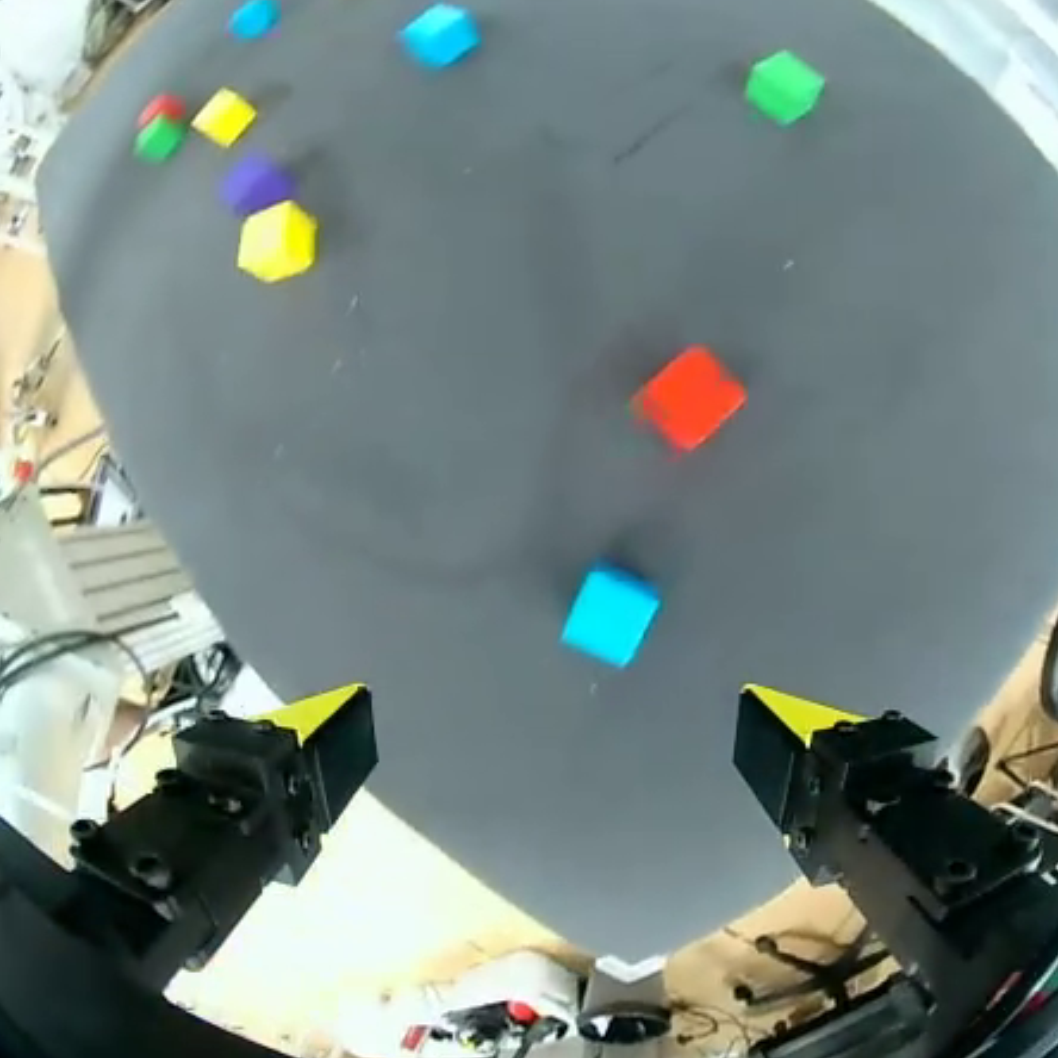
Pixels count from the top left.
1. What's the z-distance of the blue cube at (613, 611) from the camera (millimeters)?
approx. 196 millimeters
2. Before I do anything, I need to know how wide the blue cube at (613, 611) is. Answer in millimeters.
approx. 32 millimeters
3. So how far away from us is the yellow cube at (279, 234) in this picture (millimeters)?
approx. 198 millimeters
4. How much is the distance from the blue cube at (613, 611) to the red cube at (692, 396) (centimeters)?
approx. 8.9 centimeters
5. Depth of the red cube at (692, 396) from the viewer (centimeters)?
approx. 18.8 centimeters
